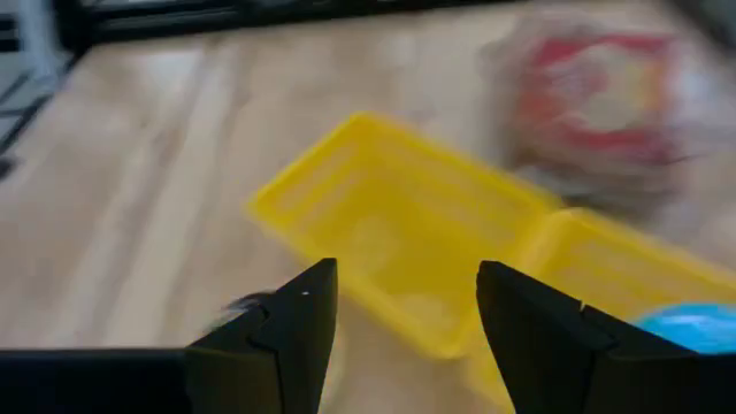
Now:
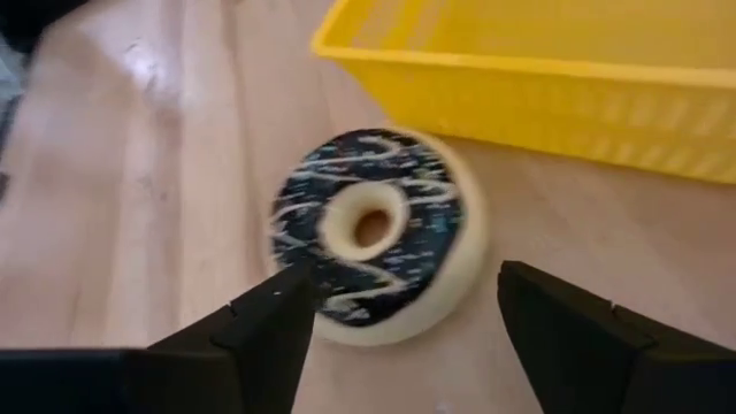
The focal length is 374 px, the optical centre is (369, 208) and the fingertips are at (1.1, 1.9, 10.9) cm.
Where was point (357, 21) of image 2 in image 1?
[281, 195]
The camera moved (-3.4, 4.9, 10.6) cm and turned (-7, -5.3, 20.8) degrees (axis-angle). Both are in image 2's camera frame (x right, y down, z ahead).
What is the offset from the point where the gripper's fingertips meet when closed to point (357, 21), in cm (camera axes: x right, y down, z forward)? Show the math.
Match in image 1: (281, 195)
Lens distortion: small
With the camera's turn undone = (281, 195) rotated by (7, 5.3, -20.8) degrees = (309, 176)
Disparity in y = 176 - 21 = 155 px
Pixels from centre = 176 - 208 = -32 px
Depth = (focal length * move down - pixels from centre * move ahead) / disparity = (374 * 4.9 - (-32) * 10.6) / 155 = (1832.6 - (-339.2)) / 155 = 2171.8 / 155 = 14.0 cm
Right of the camera = (x - centre x) * depth / focal length = (357 - 369) * 14.0 / 374 = -0.4 cm
Down from the camera = (y - centre y) * depth / focal length = (21 - 208) * 14.0 / 374 = -7.0 cm
Offset = (right, down, depth) - fingertips = (-0.4, -7.0, 14.0) - (1.1, 1.9, 10.9) = (-1.5, -8.9, 3.1) cm
If I closed now, would that point be between the fingertips? no
